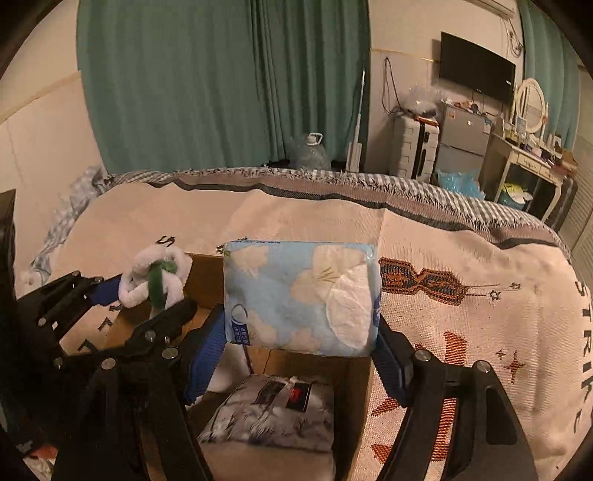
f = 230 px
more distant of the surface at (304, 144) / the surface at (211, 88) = The surface at (304, 144)
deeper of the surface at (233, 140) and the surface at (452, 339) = The surface at (233, 140)
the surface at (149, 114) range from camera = 76.9 cm
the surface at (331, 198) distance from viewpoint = 40.4 cm
